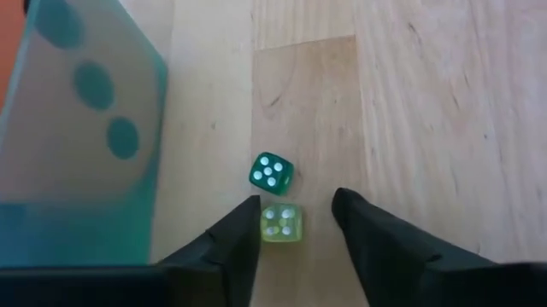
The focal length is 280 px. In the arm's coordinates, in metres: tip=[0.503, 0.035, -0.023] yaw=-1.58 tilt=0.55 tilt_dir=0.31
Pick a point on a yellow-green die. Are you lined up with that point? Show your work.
Yellow-green die: pixel (281, 223)
Where the gripper would land: (303, 204)
Gap right in the image ≈ -0.008 m
Gap up in the image ≈ -0.007 m
Image right, in the arm's axes = (cos(yaw), sin(yaw)) = (cos(-1.58), sin(-1.58)) = (-0.009, -1.000)
Image up, in the arm's axes = (-sin(yaw), cos(yaw)) = (1.000, -0.009)
Move = gap right × image right + gap up × image up = -0.008 × (-0.009, -1.000) + (-0.007) × (1.000, -0.009) = (-0.007, 0.008) m
New position = tip + move = (0.503, 0.035) + (-0.007, 0.008) = (0.496, 0.043) m
Length of the move = √((-0.007)² + 0.008²) = 0.011 m
Lined up (within 0.02 m)? 0.011 < 0.02, so yes
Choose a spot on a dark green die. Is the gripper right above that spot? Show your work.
Dark green die: pixel (271, 173)
Where the gripper would land: (303, 204)
Gap right in the image ≈ -0.012 m
Gap up in the image ≈ 0.013 m
Image right, in the arm's axes = (cos(yaw), sin(yaw)) = (cos(-1.58), sin(-1.58)) = (-0.009, -1.000)
Image up, in the arm's axes = (-sin(yaw), cos(yaw)) = (1.000, -0.009)
Move = gap right × image right + gap up × image up = -0.012 × (-0.009, -1.000) + 0.013 × (1.000, -0.009) = (0.013, 0.012) m
New position = tip + move = (0.503, 0.035) + (0.013, 0.012) = (0.516, 0.047) m
Length of the move = √(0.013² + 0.012²) = 0.018 m
Lined up (within 0.02 m)? 0.018 < 0.02, so yes
